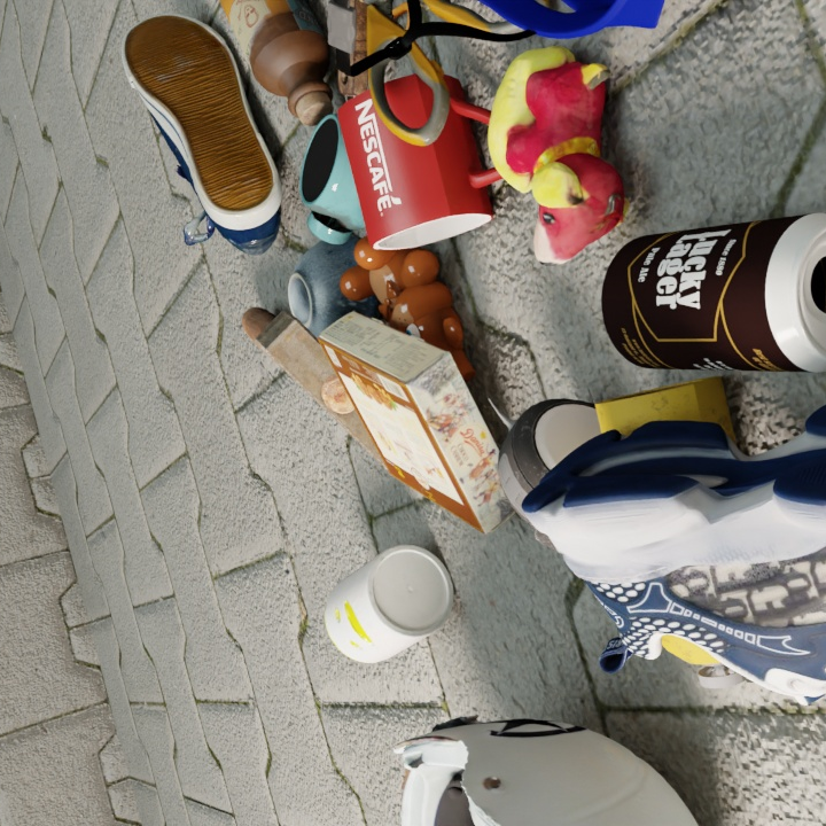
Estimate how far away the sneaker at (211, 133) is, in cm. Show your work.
Opposite edges: (164, 15), (248, 254)
True size parallel to the image plane ≈ 25.8 cm
Size in pixels = √((248 − 164)² + (254 − 15)²) = 253 px
Focal length ≈ 1050 px
Distance from the camera = focal length × true size / size in pixels = 1050 × 25.8 / 253 = 107.1 cm
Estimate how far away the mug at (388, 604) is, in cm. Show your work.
Opposite edges: (330, 639), (447, 568)
True size parallel to the image plane ≈ 11.9 cm
Size in pixels = √((447 − 330)² + (639 − 568)²) = 137 px
Distance from the camera = focal length × true size / size in pixels = 1050 × 11.9 / 137 = 91.2 cm
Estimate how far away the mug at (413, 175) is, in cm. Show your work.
Opposite edges: (398, 77), (443, 241)
True size parallel to the image plane ≈ 11.5 cm
Size in pixels = √((443 − 398)² + (241 − 77)²) = 170 px
Distance from the camera = focal length × true size / size in pixels = 1050 × 11.5 / 170 = 71.0 cm
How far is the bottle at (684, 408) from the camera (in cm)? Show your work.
Opposite edges: (655, 388), (730, 687)
True size parallel to the image plane ≈ 17.0 cm
Size in pixels = √((730 − 655)² + (687 − 388)²) = 308 px
Distance from the camera = focal length × true size / size in pixels = 1050 × 17.0 / 308 = 58.0 cm
